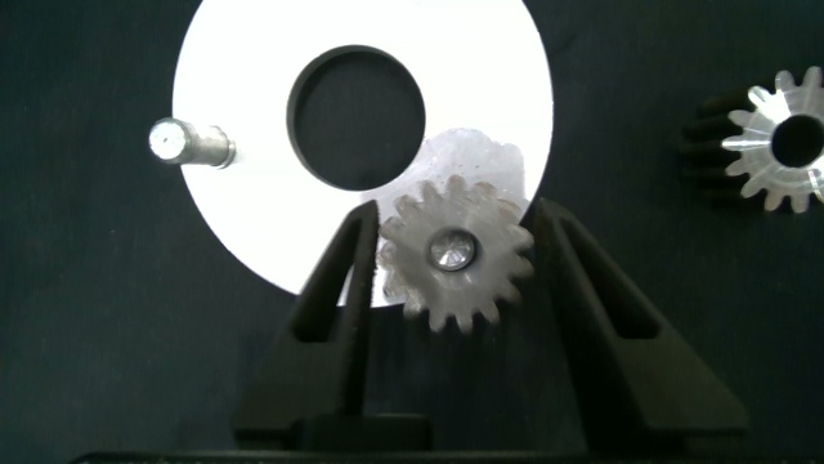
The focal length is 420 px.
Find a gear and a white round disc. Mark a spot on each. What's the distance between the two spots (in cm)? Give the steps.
Gear: pixel (451, 258), depth: about 11.2 cm
White round disc: pixel (465, 43), depth: about 14.0 cm
Gap across the image: about 7.1 cm
Depth gap = 14.0 - 11.2 = 2.8 cm
Distance = sqrt(gap across the image^2 + depth gap^2) = sqrt(7.1^2 + 2.8^2) = 7.6 cm
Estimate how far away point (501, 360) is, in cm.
16.1
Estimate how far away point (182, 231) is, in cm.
16.7
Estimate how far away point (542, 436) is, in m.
0.163
